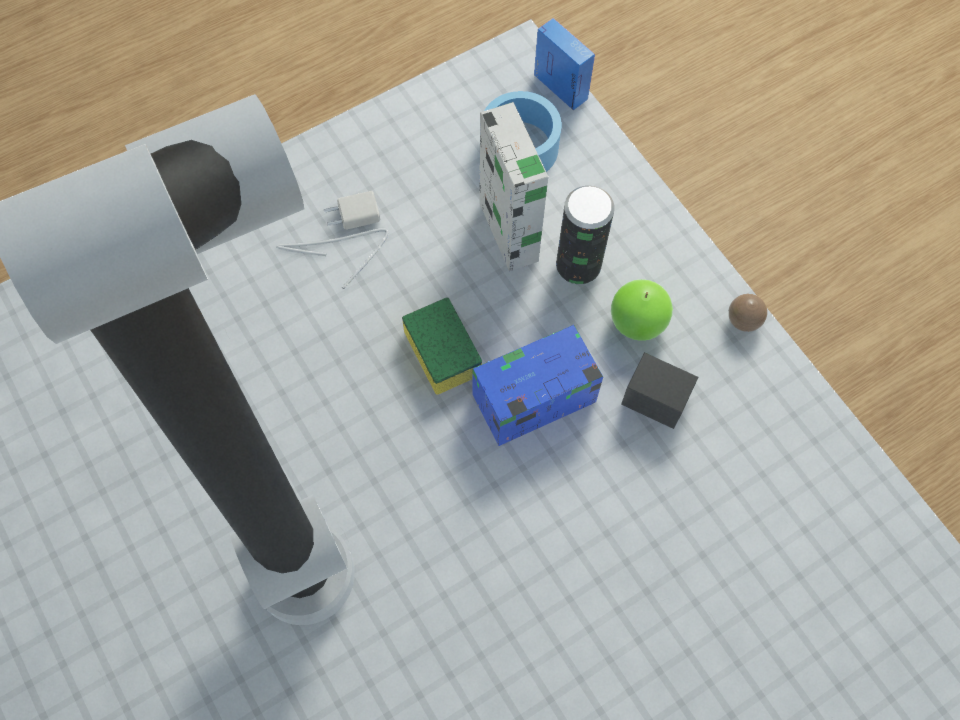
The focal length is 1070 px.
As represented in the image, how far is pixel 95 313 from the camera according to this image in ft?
1.773

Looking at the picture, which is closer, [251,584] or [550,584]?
[251,584]

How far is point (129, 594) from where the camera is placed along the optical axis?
1093 mm

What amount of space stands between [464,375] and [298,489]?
0.708 ft

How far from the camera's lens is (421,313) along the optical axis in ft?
3.869

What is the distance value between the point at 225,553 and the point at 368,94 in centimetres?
122.9

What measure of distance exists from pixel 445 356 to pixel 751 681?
456 mm

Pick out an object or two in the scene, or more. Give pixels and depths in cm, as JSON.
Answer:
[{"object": "box", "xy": [563, 64], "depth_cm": 128.3}]

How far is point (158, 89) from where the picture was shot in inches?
82.87

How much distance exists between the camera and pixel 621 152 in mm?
1311

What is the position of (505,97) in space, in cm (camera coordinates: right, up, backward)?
(3.1, 31.5, -128.5)

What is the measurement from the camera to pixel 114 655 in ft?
3.507

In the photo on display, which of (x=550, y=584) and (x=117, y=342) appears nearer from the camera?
(x=117, y=342)

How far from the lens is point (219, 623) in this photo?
1.082 meters

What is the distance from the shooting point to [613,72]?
2.127 m

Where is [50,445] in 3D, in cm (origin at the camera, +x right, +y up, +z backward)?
(-46.5, -9.2, -115.7)

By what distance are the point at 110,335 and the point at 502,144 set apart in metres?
0.599

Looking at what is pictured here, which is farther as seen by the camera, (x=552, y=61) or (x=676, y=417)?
(x=552, y=61)
